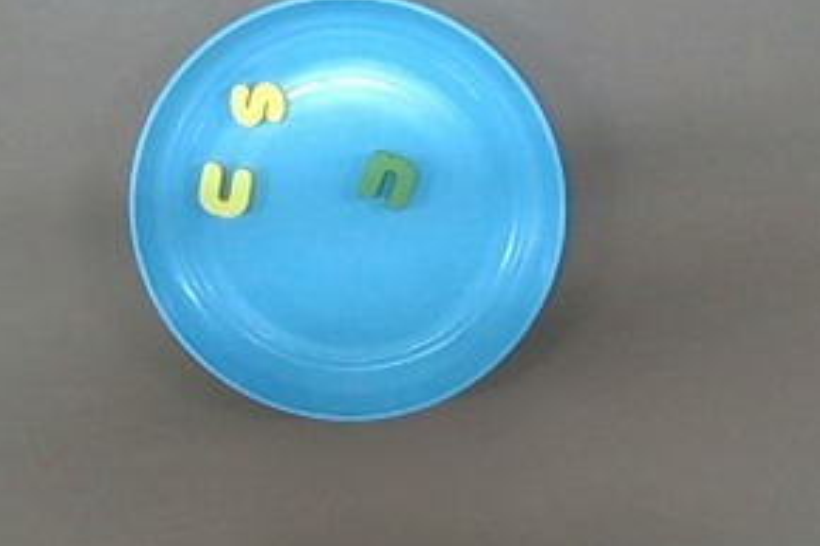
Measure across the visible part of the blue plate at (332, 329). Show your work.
Actual size ≈ 19.8 cm
Opposite edges: (128, 206), (566, 206)
Size in the image = 566 − 128 = 438 px
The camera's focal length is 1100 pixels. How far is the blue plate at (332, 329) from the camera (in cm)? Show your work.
Distance = focal length × actual size / size in the image = 1100 × 19.8 / 438 = 49.7 cm
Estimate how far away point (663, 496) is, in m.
0.55
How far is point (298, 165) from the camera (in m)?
0.51
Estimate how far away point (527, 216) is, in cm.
50.8
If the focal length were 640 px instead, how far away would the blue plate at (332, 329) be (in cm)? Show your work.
Distance = focal length × actual size / size in the image = 640 × 19.8 / 438 = 28.9 cm
